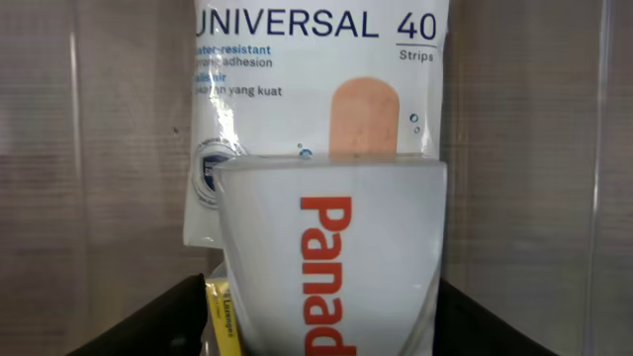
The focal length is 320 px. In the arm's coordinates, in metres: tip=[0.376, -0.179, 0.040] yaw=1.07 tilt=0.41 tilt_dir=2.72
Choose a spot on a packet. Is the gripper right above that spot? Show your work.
Packet: pixel (317, 79)
Going straight down, the gripper lands at: (314, 292)
Offset right in the image ≈ 0.001 m
Offset up in the image ≈ 0.061 m
Image right, in the arm's axes = (cos(yaw), sin(yaw)) = (cos(1.07), sin(1.07)) = (0.480, 0.877)
Image up, in the arm's axes = (-sin(yaw), cos(yaw)) = (-0.877, 0.480)
Move = offset right × image right + offset up × image up = 0.001 × (0.480, 0.877) + 0.061 × (-0.877, 0.480) = (-0.053, 0.030) m
Goal = tip + move = (0.376, -0.179) + (-0.053, 0.030) = (0.323, -0.149) m
Length of the move = √((-0.053)² + 0.030²) = 0.061 m
Lined up (within 0.02 m)? 0.061 ≥ 0.02, so no
